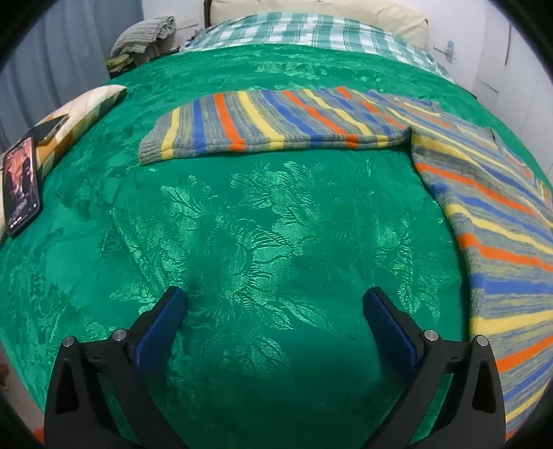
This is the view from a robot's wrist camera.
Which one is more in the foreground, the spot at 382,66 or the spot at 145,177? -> spot at 145,177
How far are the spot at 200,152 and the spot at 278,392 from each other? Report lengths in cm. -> 14.5
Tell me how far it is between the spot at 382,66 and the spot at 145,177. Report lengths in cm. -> 64.3
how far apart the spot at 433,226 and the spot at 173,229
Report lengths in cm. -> 14.9
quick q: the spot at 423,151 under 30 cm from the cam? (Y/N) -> Y
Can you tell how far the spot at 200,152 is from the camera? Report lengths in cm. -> 13.6
